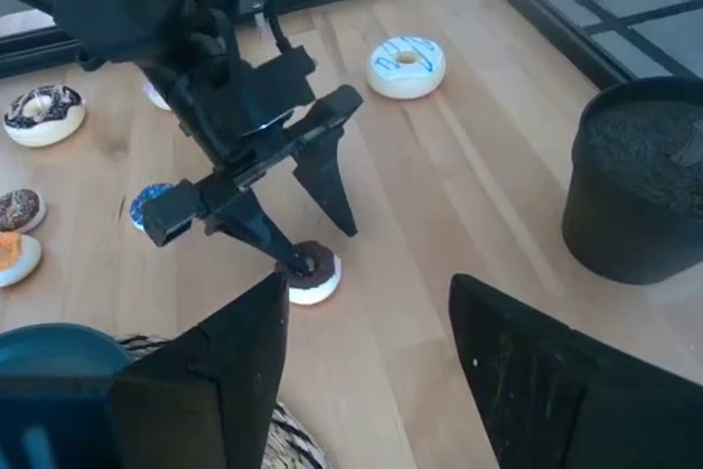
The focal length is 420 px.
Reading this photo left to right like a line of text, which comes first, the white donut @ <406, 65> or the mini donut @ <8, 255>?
the mini donut
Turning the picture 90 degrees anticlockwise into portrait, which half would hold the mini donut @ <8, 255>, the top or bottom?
bottom
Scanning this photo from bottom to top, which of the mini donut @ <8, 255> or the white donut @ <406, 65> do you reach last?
the white donut
